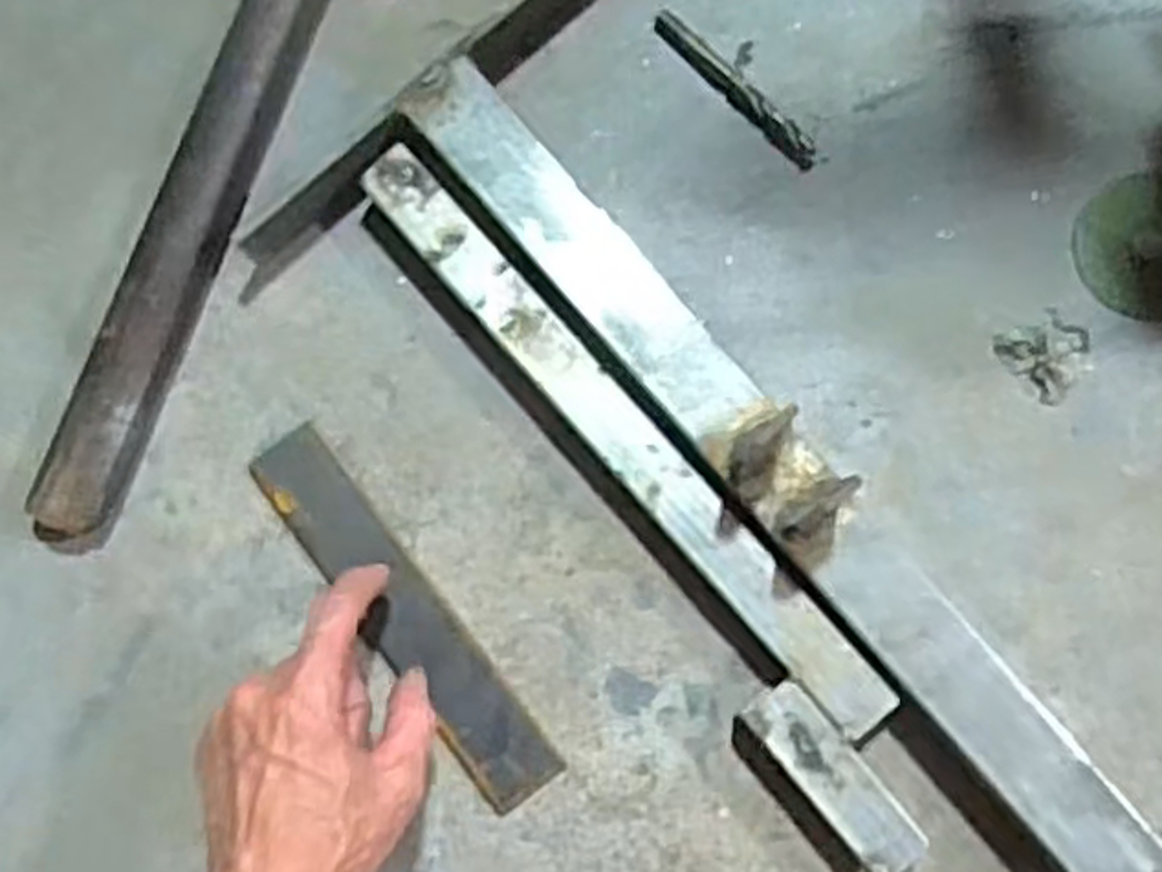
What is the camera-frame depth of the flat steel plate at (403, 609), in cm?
56.6
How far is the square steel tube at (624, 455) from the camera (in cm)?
55.3
